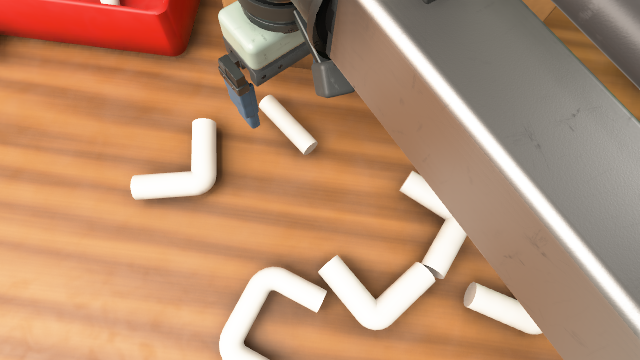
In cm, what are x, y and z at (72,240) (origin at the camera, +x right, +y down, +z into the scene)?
(-29.0, 7.1, 43.8)

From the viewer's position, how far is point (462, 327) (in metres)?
0.428

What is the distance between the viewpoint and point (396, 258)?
1.477 ft

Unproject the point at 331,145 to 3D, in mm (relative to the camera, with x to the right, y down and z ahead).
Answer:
(15, -46, 495)

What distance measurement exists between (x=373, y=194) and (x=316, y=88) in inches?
9.12

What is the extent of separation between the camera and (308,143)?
18.45 inches

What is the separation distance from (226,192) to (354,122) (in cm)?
19.3

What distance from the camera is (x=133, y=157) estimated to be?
0.476 m

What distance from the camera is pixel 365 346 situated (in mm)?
416

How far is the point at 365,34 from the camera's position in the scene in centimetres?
16.1

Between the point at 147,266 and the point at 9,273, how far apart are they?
0.152 meters

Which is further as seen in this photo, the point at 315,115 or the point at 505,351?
the point at 315,115

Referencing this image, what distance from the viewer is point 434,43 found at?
14.4 cm

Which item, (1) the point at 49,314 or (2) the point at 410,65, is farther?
(1) the point at 49,314

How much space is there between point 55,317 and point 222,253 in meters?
0.189

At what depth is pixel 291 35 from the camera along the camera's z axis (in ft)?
0.985

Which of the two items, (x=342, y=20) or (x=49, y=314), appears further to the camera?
(x=49, y=314)

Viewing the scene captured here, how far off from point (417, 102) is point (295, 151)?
1.125 ft

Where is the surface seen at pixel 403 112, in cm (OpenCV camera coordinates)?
(3.8, -3.0, 16.8)

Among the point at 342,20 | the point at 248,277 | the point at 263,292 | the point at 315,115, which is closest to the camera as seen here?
the point at 342,20

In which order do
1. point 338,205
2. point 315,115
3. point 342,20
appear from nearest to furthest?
point 342,20
point 338,205
point 315,115

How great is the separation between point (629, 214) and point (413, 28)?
0.329 ft

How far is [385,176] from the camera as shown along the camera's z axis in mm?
484
